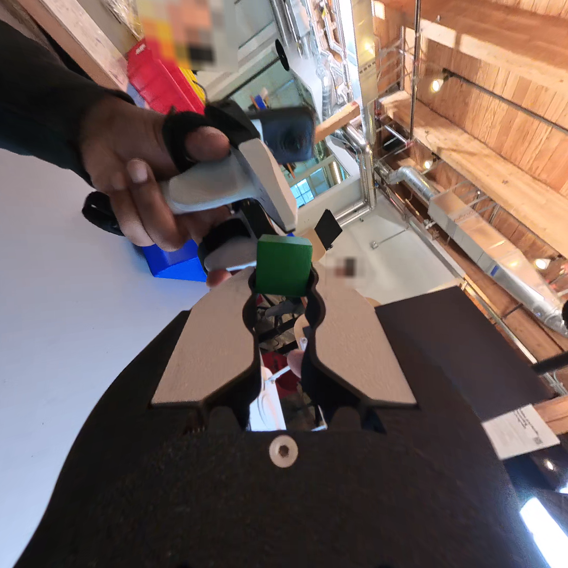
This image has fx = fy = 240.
Estimate the distance from the camera to the green block near (283, 266). Answer in a sentence. I'd estimate 11.2 centimetres.
Could you tell me how far apart the spot at (106, 104) and the spot at (28, 502) really are? Answer in a sentence. That's roughly 30.3 centimetres.
How far away does the spot at (46, 364) sit from the point where this was shot? Answer in a sentence. The depth is 23.7 centimetres.
Need depth of the spot at (532, 185) from the camera. Tell me briefly. Roughly 262.2 centimetres from the viewpoint.
Estimate the camera's range to the spot at (28, 502). Answer in a sentence. It's 18.5 centimetres away.
What's farther from the viewpoint: the spot at (106, 104) or the spot at (471, 262)? Answer in a sentence. My answer is the spot at (471, 262).
Give the depth of the spot at (179, 337) relative to the camera. Tell me briefly. About 8.2 centimetres from the camera.
Estimate how far the green block near (283, 266) lies from the spot at (46, 364) in the physical scene. Tell me briefly. Around 28.1 centimetres, point to point.
